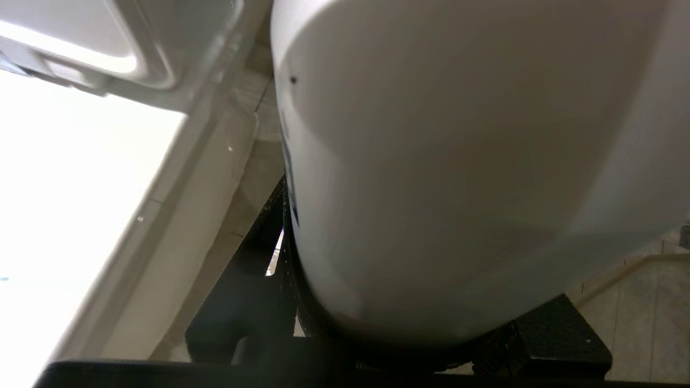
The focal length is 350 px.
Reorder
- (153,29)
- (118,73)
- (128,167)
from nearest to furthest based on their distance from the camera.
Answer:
(153,29) < (118,73) < (128,167)

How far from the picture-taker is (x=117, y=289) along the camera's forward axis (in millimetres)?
213

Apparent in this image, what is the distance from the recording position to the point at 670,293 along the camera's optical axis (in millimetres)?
721

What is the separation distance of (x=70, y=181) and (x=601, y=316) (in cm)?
86.4

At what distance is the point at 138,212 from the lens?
0.217 metres

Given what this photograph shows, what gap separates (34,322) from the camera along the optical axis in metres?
0.196

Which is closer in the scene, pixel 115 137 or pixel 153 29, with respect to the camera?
pixel 153 29

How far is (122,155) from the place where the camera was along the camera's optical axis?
0.724 feet

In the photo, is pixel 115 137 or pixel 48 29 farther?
pixel 115 137

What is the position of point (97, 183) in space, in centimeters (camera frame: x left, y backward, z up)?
(15.5, -21.5, 0.6)

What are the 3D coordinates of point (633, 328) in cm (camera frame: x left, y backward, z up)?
(-57.6, -68.3, -27.2)

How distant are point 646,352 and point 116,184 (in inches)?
36.30

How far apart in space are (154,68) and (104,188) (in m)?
0.091

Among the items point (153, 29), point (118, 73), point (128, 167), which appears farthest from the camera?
point (128, 167)

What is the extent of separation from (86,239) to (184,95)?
0.347 feet

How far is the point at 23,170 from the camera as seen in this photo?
0.210 meters

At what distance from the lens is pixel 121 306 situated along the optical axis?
22.5 cm

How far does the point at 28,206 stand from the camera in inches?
8.13

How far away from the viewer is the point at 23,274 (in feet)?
0.654

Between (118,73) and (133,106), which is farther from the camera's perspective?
(133,106)

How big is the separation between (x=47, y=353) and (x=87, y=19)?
0.181m

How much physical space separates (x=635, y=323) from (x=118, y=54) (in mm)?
928

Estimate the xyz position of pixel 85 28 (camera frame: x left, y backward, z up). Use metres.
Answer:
(0.122, -0.162, 0.077)
